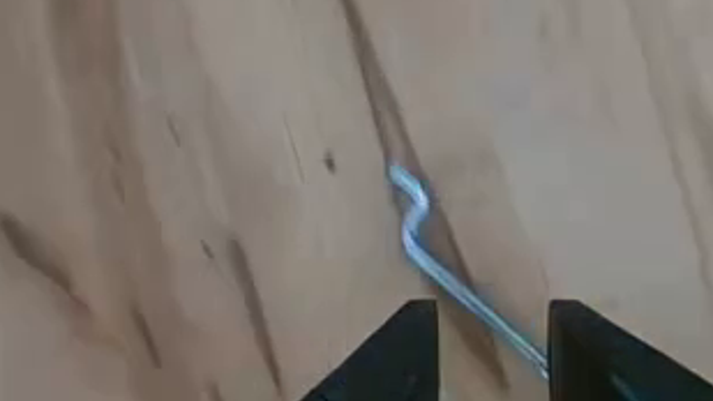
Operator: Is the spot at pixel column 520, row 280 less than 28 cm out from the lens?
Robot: yes
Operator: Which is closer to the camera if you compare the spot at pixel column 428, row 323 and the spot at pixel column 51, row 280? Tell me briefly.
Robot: Should be the spot at pixel column 428, row 323.
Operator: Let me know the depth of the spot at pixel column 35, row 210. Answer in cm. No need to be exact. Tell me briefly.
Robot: Close to 17 cm.
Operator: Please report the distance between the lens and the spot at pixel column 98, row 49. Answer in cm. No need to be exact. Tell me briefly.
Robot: Around 17 cm.
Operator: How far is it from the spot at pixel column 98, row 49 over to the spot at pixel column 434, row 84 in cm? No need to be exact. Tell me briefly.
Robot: Close to 7 cm.
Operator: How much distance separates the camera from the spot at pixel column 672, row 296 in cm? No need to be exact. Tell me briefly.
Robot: 15 cm from the camera.
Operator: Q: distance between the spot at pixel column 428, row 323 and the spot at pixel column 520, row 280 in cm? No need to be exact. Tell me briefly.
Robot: Around 6 cm.
